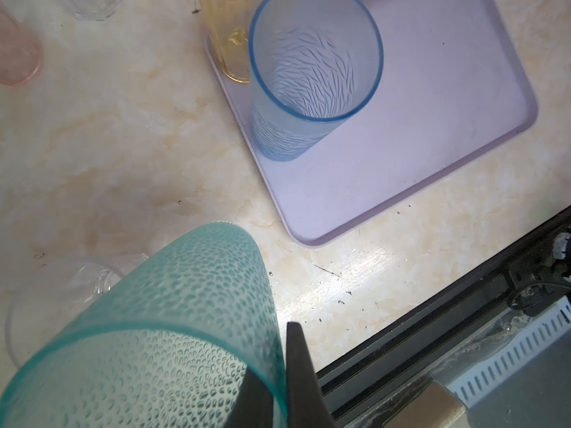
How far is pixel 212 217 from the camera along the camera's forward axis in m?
0.26

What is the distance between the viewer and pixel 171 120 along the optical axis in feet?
0.84

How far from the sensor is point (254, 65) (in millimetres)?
130

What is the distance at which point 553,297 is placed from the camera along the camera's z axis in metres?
0.33

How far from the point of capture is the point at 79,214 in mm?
238

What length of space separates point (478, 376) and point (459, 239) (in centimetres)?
15.9

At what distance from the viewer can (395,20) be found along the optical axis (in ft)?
1.00

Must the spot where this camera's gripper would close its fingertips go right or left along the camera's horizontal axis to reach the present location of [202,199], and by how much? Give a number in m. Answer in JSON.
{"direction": "left", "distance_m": 0.087}

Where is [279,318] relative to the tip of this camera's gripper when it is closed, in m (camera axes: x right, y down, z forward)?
(-0.003, 0.063, 0.179)

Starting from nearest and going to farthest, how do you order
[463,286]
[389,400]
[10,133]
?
[10,133] → [389,400] → [463,286]

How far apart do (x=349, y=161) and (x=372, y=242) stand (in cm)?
9.5

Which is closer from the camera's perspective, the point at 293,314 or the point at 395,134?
the point at 293,314

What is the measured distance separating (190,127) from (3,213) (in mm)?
199

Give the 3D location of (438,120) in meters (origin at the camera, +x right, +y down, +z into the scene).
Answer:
(0.197, -0.113, 0.313)

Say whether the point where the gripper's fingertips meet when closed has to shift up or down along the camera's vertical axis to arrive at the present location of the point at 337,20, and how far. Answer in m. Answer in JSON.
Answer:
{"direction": "up", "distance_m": 0.167}

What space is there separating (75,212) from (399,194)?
1.184ft

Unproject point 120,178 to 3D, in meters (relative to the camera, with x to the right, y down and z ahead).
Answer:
(-0.176, -0.036, 0.246)

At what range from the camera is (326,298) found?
28.5 cm

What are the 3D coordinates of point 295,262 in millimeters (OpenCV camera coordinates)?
(11, 51, 279)

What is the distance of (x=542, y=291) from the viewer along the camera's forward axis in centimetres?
32.2

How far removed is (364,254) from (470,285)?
0.15 m

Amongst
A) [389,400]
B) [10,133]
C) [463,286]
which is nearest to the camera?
[10,133]

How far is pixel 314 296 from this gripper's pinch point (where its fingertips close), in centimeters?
19.5

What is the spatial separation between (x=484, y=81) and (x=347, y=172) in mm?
231

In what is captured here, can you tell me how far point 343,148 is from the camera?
0.29 metres

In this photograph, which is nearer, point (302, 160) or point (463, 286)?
point (302, 160)

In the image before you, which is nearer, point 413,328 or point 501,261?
point 413,328
